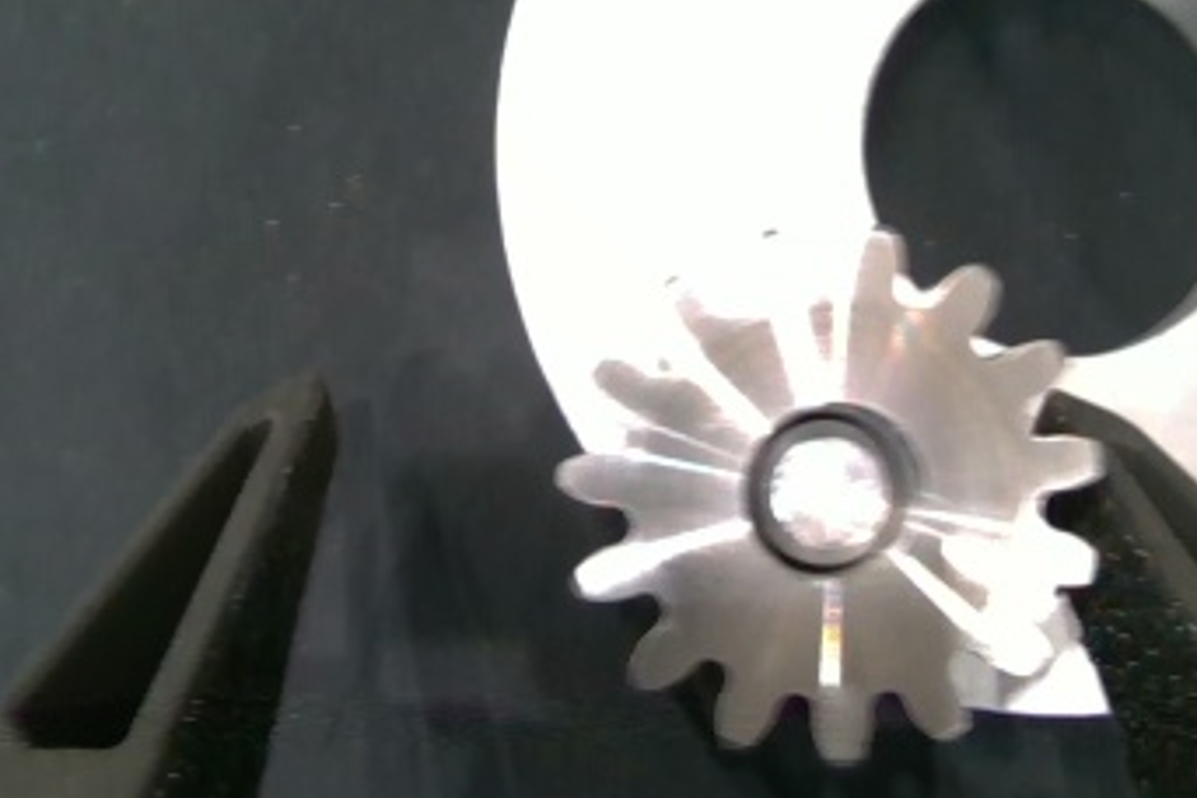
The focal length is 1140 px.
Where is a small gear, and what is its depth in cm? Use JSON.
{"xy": [834, 477], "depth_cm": 10.2}
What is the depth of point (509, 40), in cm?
14.0
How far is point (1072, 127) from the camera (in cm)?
14.4
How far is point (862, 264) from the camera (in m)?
0.104
